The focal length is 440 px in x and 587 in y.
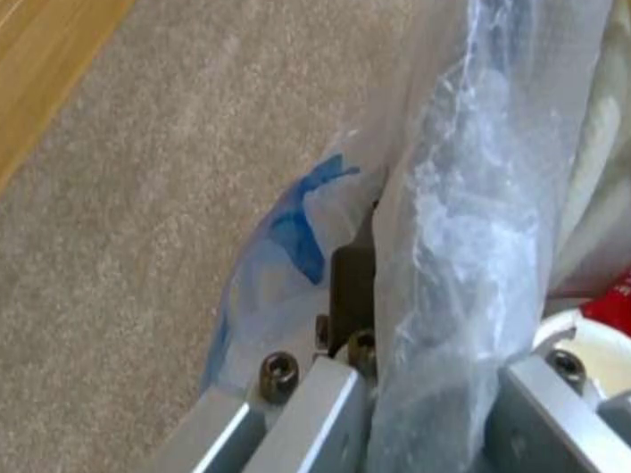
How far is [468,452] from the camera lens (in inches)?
3.27

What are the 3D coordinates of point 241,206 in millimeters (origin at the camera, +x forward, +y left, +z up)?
(418, 69, 21)

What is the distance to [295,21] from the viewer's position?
0.49 metres

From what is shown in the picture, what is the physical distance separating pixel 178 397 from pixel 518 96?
0.34m

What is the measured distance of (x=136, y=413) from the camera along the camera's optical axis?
358 mm

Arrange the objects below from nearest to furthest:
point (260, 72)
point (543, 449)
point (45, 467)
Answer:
point (543, 449), point (45, 467), point (260, 72)

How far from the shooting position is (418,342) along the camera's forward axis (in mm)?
83

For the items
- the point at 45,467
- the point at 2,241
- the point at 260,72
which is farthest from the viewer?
the point at 260,72

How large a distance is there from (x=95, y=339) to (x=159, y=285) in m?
0.06

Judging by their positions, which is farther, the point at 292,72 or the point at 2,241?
the point at 292,72

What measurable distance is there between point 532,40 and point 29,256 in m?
0.43

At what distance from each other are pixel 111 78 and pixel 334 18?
24.2 centimetres

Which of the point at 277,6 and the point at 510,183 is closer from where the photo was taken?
the point at 510,183

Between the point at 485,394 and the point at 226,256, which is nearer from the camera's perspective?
the point at 485,394

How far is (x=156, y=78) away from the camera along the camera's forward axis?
45.9 centimetres

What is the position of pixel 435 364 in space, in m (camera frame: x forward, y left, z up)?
(0.083, -0.023, -0.019)

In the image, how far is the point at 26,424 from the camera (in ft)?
1.16

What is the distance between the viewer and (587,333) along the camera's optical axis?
128mm

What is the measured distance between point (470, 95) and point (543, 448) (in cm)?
5.3

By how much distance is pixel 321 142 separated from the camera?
0.45m

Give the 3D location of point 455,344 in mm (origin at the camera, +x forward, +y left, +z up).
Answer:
(83, -27, -16)

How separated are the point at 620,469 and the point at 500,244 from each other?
36 millimetres

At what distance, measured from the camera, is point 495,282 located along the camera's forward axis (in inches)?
3.37
